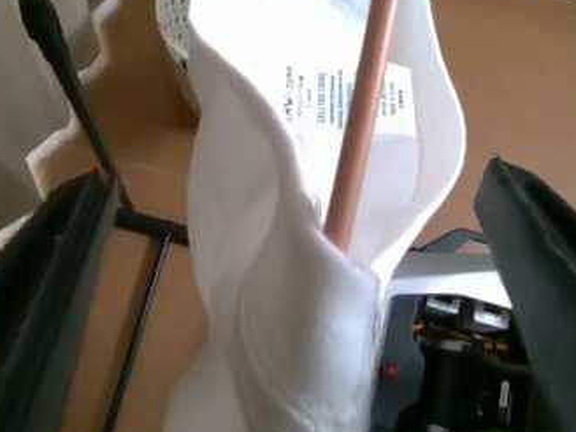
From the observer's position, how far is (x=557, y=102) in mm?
1518

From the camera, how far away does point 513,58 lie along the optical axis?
1.54 metres

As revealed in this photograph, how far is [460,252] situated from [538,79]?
0.69m

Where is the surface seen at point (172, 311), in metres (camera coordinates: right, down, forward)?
(-0.259, 0.214, 1.263)

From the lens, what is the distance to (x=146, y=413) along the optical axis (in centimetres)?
119.5

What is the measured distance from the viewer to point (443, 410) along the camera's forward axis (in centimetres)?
107.7

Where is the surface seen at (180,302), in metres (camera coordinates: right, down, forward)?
(-0.245, 0.196, 1.271)

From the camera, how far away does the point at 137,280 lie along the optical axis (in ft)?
4.18

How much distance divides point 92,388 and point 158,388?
0.14 meters

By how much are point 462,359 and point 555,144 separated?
0.69 metres

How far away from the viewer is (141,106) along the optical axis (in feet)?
4.57

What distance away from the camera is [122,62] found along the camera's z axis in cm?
142.3

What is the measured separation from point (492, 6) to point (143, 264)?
116.0 centimetres

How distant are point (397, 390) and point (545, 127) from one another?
2.775ft

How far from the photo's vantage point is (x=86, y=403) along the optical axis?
1.19m

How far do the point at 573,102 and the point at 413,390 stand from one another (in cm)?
93.5

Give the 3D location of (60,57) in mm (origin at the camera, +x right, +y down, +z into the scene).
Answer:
(-217, -152, 527)

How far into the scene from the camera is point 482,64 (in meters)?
1.53
